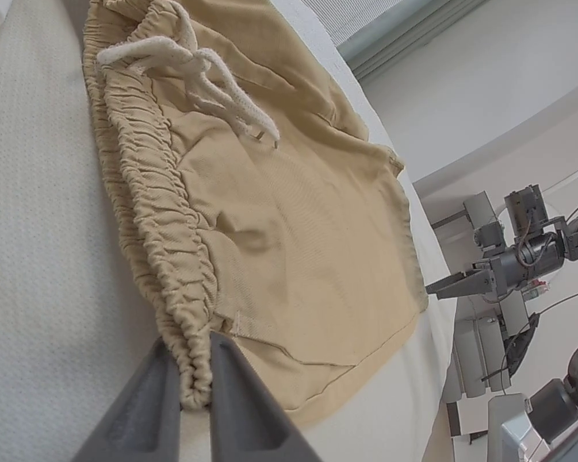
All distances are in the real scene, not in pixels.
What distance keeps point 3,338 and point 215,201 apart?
9.0 cm

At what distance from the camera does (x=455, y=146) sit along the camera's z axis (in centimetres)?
181.3

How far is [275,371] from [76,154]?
0.123m

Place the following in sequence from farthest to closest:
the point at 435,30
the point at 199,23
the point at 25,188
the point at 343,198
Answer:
the point at 435,30 → the point at 343,198 → the point at 199,23 → the point at 25,188

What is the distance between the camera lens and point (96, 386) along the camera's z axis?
0.237 ft

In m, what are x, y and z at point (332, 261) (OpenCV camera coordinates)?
(0.031, 0.022, 0.218)

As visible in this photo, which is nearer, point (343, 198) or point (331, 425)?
point (331, 425)

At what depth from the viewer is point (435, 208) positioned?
239.9 cm

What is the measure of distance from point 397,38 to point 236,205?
1.979 m

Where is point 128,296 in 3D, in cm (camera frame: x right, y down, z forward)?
(-5.3, 2.4, 9.1)

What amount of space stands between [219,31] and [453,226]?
2.533m

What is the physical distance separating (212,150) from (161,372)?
0.096 m

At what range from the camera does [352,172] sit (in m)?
0.307

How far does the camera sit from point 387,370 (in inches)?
10.56

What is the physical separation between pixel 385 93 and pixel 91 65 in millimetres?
2127

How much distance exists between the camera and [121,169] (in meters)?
0.088

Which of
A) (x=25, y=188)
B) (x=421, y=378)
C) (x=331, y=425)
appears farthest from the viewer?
(x=421, y=378)

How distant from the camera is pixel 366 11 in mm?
1514

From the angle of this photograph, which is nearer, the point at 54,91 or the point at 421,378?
the point at 54,91

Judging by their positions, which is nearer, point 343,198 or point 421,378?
point 343,198

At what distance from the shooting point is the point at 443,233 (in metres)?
2.363

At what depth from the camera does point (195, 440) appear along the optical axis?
0.312 feet

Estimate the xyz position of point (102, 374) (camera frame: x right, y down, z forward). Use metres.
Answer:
(-0.053, 0.046, 0.075)
